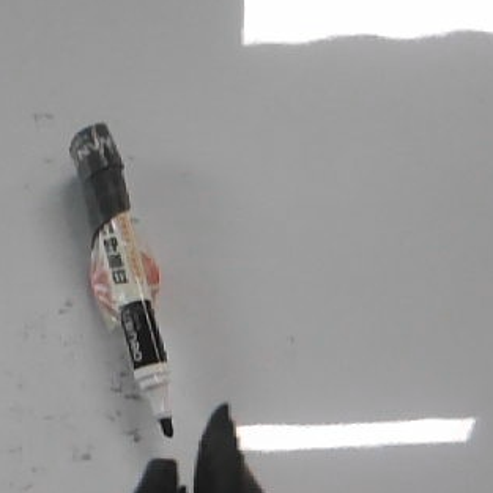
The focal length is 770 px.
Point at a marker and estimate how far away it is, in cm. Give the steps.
Location: (95, 155)
Edge pixels: (88, 127), (155, 414)
Apparent size = sqrt((155 - 88)**2 + (414 - 127)**2) = 295 px
Actual size ~ 12.5 cm
Depth = focal length * actual size / apparent size = 770 * 12.5 / 295 = 32.6 cm
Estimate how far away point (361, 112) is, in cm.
36.6
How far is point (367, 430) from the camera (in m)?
0.34
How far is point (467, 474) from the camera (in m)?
0.34
